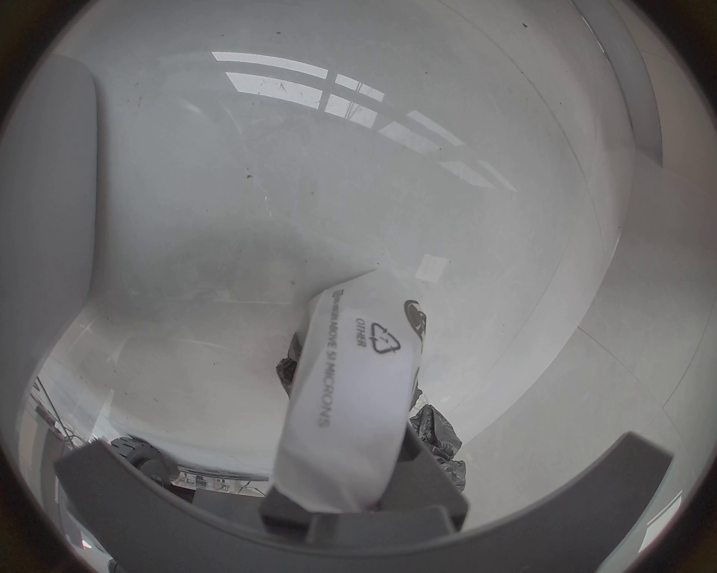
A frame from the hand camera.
What is the Euclidean distance between the surface at (314, 174) and the surface at (224, 414) in mm?

Approximately 211 mm.

What is the Euclidean distance between the surface at (275, 136) and the surface at (193, 371) in mm?

Approximately 162 mm.

What is the Euclidean distance between the surface at (358, 150) and the surface at (352, 169) in mm?

Approximately 9 mm.

Camera-to-surface at (275, 136) range in mm?

Approximately 66 mm.

Need depth of the surface at (224, 414) from the camera. I need it in mm.

Approximately 140 mm.

